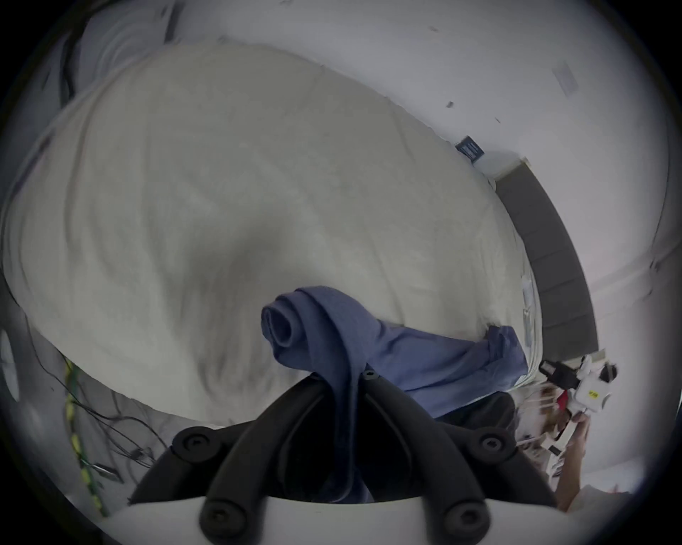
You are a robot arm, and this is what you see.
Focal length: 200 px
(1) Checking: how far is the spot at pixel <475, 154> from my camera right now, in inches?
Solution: Approx. 37.2 inches.
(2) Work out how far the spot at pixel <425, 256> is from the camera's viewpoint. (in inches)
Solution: Approx. 15.4 inches.
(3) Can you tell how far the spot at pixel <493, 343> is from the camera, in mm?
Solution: Approx. 346 millimeters.
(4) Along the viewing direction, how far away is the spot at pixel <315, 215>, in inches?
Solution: Approx. 12.2 inches.
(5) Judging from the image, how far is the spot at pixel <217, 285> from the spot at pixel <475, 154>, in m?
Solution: Approx. 1.453 meters.
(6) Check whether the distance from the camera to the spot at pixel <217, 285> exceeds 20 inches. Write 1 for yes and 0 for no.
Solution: 0
